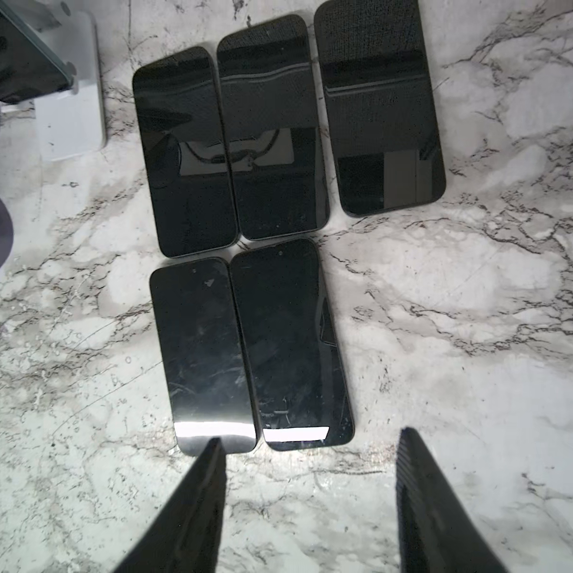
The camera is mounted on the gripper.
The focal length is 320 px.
To reach the black phone at x=177, y=108, which way would the dark phone at x=377, y=90 need to slide across the image, right or left?
A: left
B: right
-> A
Hey, if I nudge the gripper 20 in forward, are the fingertips going to end up short of the dark phone at x=377, y=90?
A: No
B: Yes
-> A
